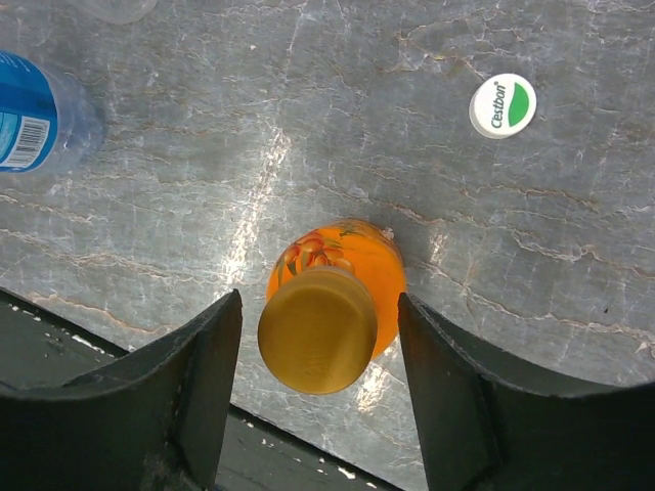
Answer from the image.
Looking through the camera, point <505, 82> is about 20.7 cm away.
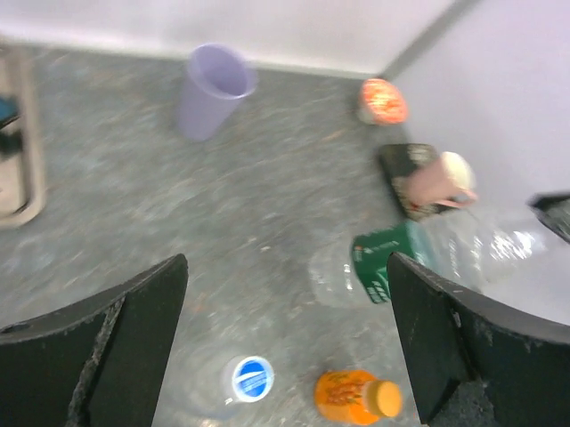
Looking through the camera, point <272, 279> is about 52.0 cm away.
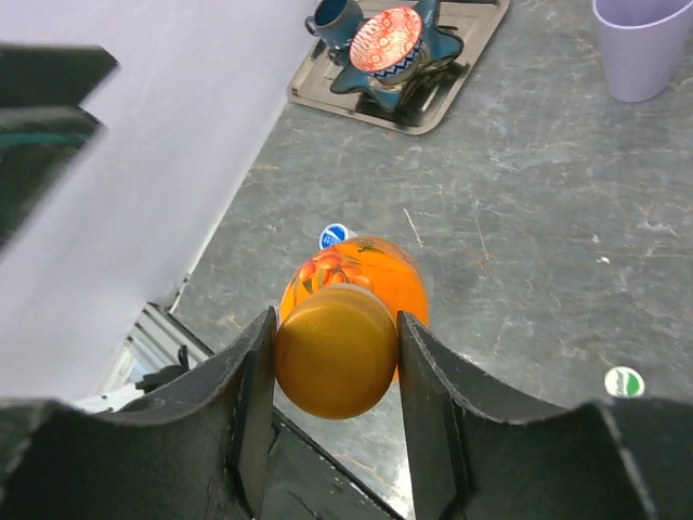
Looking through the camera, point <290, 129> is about 78.0 cm away.
